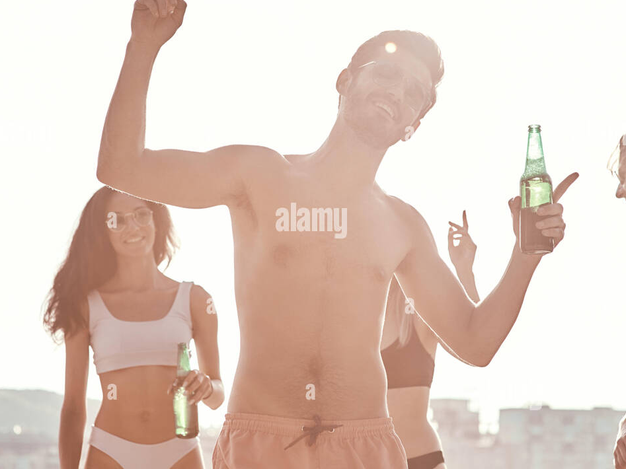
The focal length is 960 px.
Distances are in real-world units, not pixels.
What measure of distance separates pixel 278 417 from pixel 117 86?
3.82ft

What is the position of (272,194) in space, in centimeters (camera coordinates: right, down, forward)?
(-14, -14, 326)

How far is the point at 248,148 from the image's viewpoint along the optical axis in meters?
3.40

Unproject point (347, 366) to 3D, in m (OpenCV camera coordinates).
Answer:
(0.11, 0.44, 3.20)

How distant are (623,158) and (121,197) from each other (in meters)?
2.50

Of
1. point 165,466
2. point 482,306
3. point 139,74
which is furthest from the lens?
point 165,466

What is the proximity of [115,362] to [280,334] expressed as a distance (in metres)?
1.75

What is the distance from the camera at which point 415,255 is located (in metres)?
3.56

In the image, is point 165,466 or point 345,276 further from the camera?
point 165,466

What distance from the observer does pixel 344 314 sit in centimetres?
321

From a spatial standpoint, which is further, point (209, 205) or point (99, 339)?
point (99, 339)

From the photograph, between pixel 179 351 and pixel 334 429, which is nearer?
pixel 334 429

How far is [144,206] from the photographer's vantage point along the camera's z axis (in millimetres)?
4990

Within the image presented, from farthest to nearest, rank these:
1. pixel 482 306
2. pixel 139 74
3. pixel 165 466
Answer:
pixel 165 466 > pixel 482 306 > pixel 139 74

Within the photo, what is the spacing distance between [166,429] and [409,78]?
7.33ft

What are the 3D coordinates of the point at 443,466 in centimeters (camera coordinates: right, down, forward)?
(67, 119, 492)

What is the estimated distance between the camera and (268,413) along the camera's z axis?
10.3ft

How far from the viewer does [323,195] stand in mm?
3321

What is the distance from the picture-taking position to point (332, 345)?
318cm

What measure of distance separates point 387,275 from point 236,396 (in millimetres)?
673

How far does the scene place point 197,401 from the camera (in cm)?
374

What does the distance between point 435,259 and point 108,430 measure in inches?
78.4

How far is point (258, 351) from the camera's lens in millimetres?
3161
